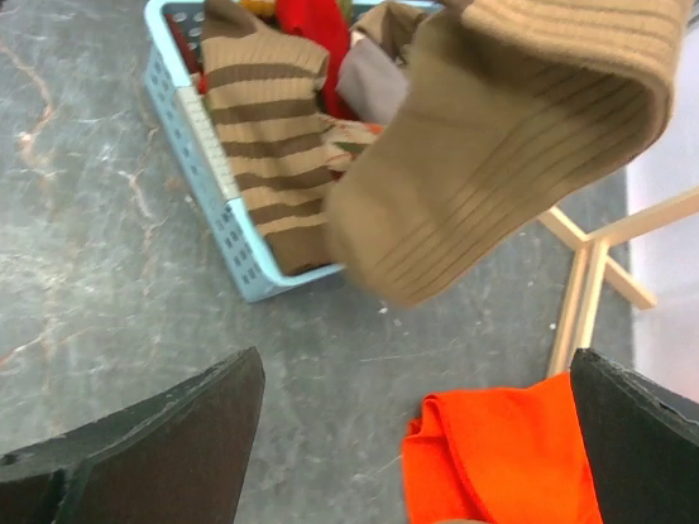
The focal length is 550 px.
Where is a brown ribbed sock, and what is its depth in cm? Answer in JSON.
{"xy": [266, 66], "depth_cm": 34.0}
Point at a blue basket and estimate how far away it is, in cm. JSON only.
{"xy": [262, 283], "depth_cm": 37.6}
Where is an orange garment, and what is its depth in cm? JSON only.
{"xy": [497, 472], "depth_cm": 47.7}
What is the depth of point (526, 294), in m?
0.606
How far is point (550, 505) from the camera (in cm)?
47.6
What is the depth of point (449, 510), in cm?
46.3
